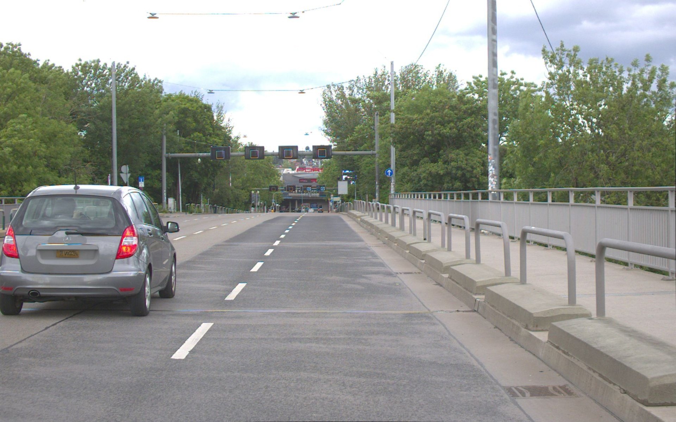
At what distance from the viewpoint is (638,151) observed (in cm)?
3610

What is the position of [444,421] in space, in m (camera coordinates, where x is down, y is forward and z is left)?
(1.42, 8.03, -0.73)

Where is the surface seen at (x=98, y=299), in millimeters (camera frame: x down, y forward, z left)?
(1004, 13149, 2583)

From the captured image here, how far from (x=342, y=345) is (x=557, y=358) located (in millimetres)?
2419

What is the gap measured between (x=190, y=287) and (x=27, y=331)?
6.32 metres

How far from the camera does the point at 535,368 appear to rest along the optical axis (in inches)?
407

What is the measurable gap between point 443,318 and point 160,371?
5.20 metres

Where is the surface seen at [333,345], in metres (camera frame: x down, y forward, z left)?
(1.36, 11.86, 0.03)

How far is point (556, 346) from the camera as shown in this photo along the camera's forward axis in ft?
34.8

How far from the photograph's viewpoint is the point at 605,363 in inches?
345

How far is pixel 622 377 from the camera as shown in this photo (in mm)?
8373

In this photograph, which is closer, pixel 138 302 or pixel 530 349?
pixel 530 349

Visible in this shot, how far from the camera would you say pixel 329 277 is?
20963mm

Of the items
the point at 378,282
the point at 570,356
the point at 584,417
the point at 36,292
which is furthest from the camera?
the point at 378,282

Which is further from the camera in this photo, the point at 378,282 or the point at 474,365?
the point at 378,282

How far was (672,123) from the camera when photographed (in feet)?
117

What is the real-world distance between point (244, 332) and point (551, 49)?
24557mm

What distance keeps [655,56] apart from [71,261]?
95.2 feet

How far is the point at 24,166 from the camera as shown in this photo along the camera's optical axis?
61567 millimetres

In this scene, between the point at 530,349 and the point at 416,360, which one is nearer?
the point at 416,360

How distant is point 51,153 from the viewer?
6335cm

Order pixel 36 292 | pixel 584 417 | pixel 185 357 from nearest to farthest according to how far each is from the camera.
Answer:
pixel 584 417, pixel 185 357, pixel 36 292

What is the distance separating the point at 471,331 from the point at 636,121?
28906 millimetres
